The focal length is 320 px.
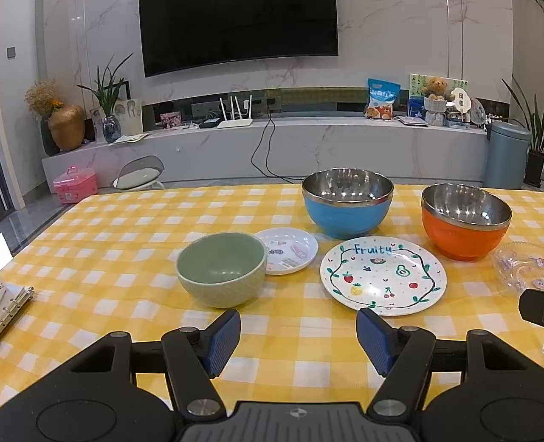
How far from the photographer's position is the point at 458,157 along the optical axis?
1.493m

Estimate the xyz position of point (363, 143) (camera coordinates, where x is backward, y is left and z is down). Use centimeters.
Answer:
(-158.1, -47.4, -41.1)

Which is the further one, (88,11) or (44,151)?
(44,151)

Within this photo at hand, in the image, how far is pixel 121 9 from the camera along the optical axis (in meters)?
1.581

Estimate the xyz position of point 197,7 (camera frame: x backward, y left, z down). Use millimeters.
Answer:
(-1483, 450, -1230)

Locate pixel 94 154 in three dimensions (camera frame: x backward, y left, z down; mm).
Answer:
(-1881, 1217, -464)

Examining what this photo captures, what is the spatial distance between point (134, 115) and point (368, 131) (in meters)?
1.491

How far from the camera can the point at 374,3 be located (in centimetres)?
138.9

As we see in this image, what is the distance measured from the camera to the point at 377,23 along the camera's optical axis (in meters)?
1.449

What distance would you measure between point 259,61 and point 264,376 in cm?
179.7

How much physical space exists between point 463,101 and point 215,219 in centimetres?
167.6

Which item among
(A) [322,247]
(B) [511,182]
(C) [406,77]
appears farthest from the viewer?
(C) [406,77]

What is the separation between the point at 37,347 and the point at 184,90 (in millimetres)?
1881

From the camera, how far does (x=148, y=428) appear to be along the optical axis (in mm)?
50

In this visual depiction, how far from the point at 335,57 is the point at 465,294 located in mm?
1659

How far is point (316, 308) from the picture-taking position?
30.7cm

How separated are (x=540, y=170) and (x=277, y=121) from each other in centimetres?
162.1

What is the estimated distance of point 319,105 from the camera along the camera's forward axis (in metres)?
1.766

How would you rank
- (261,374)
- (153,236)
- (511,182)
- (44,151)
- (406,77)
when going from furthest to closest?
(44,151) > (406,77) > (511,182) > (153,236) > (261,374)

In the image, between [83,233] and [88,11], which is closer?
[83,233]

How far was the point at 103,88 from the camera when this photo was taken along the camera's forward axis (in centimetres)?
180.2

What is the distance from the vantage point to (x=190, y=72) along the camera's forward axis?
178.4 centimetres

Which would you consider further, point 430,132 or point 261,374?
point 430,132
